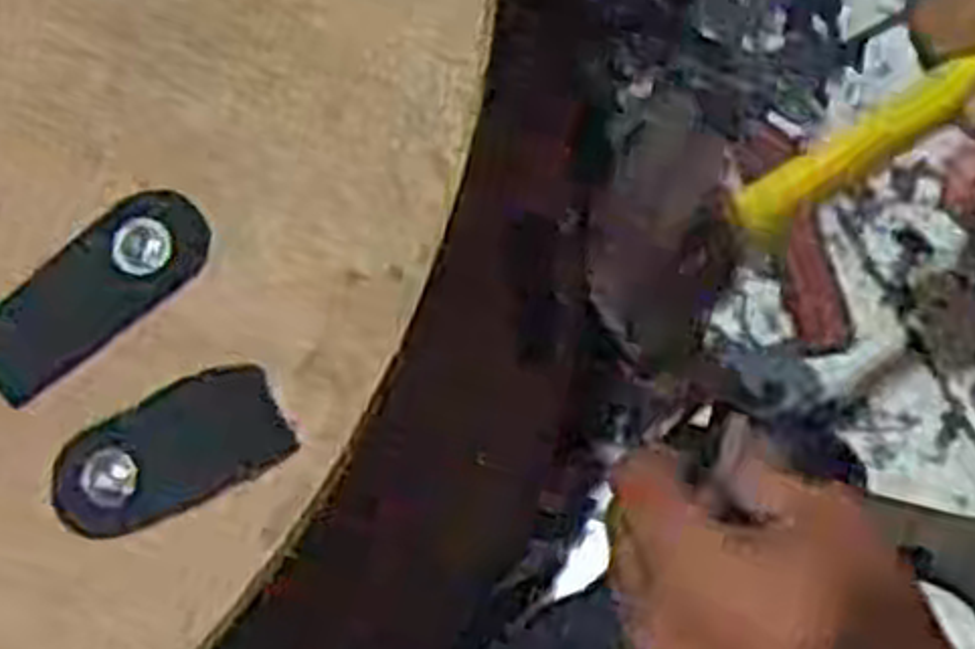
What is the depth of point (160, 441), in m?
0.373
